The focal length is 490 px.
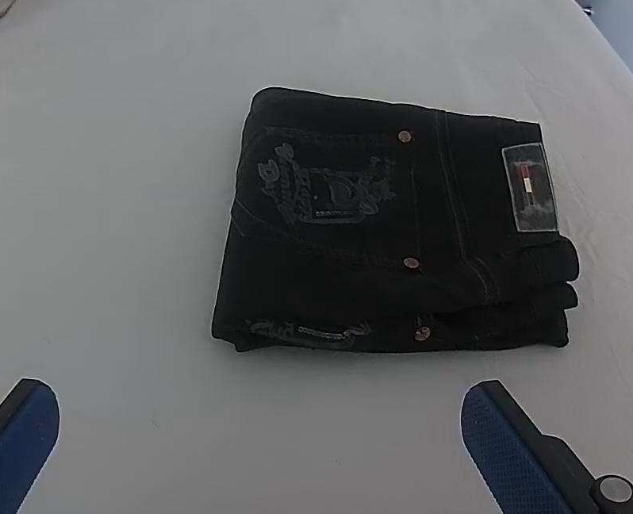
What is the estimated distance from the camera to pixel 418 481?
0.281 meters

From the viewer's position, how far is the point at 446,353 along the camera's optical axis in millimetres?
343

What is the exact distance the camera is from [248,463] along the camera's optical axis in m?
0.283

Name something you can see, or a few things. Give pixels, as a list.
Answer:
- bed [132,67]

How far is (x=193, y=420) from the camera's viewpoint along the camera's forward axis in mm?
298

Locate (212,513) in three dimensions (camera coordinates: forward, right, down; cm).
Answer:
(26.1, -5.9, 15.4)

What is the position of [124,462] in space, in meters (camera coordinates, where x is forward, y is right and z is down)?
(0.274, -0.120, 0.130)

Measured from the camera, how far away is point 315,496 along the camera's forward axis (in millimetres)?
273

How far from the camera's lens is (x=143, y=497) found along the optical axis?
0.261 metres

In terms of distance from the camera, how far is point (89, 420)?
290 millimetres

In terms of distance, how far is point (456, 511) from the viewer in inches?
10.52
